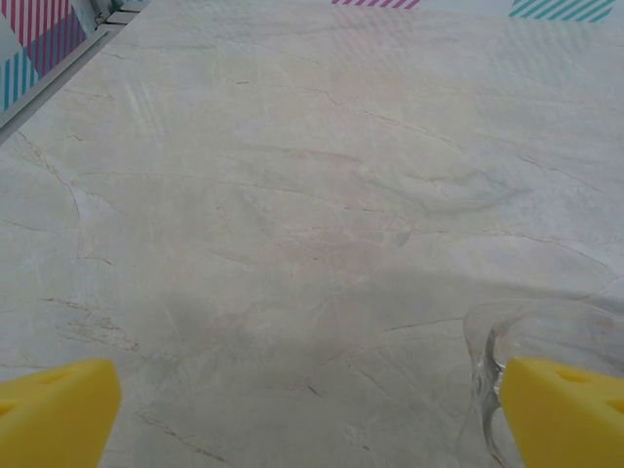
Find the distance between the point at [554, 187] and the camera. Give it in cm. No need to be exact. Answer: The point at [554, 187] sits about 22 centimetres away.
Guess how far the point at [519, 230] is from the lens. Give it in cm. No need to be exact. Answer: It's roughly 20 centimetres from the lens.
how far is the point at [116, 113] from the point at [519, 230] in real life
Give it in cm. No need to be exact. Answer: approx 26 centimetres
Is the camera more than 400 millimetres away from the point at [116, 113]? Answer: No.
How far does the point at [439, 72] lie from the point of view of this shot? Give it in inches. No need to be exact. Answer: Depth: 12 inches.
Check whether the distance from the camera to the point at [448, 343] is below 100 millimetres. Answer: No.
